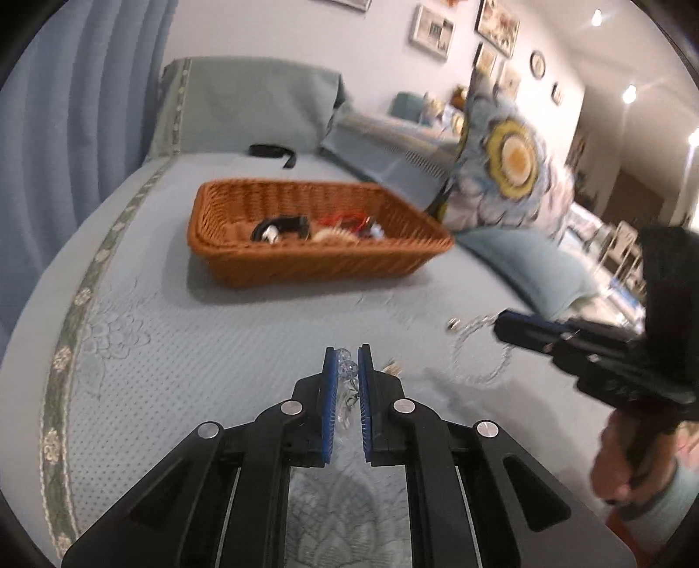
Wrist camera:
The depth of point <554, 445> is 6 inches.
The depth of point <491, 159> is 17 inches.
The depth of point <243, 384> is 7 inches.
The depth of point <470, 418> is 7 inches.
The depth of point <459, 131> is 46 inches.
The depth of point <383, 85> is 46 inches.
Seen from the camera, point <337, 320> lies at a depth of 10 inches.
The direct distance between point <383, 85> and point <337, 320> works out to 58 inches.
